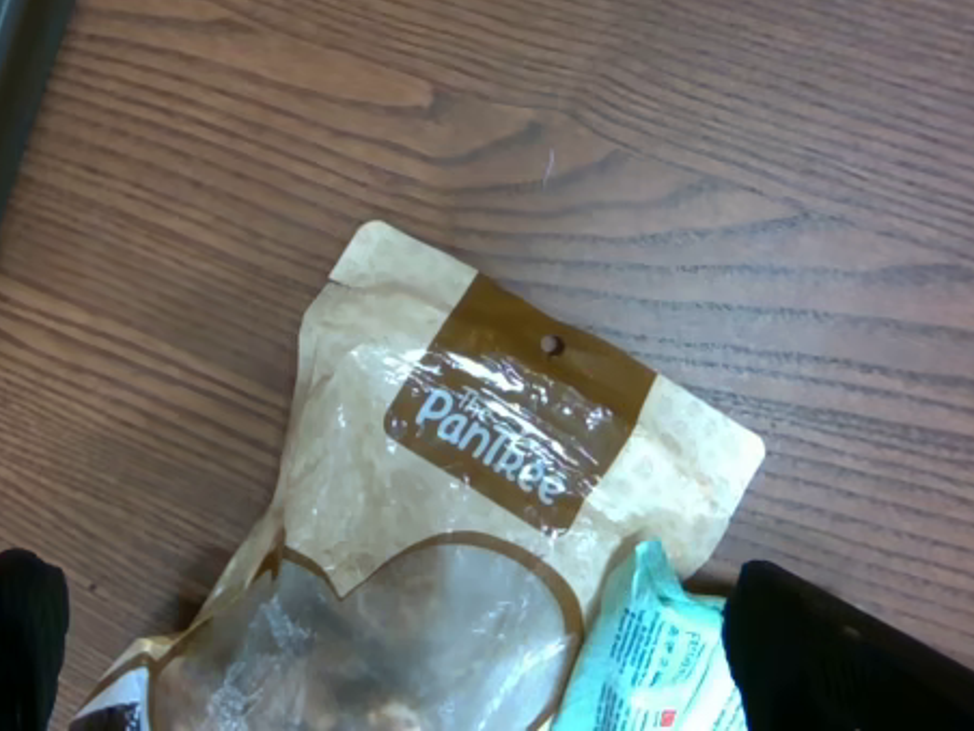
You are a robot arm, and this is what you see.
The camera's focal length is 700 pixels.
Would shifting the tan Panitee pouch at x=503, y=453 a little to the left in the picture bring it closer to the teal packet at x=651, y=680 there?
no
If I rotate the picture 270 degrees clockwise, is the gripper below or above the teal packet at x=651, y=680?
below
